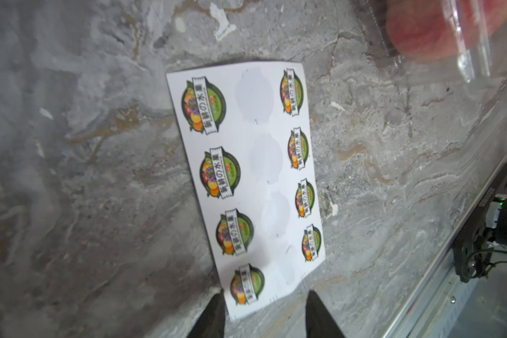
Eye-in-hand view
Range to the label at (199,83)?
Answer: The label at (199,83) sits about 95 mm away.
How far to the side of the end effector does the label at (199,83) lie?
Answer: From here, 29 mm left.
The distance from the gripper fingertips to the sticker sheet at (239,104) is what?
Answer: roughly 87 mm
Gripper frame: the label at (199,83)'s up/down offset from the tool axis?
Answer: Jog 81 mm up.
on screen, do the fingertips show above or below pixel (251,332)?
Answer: In the photo, the fingertips are above pixel (251,332).
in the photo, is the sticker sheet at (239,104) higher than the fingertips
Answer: Yes.
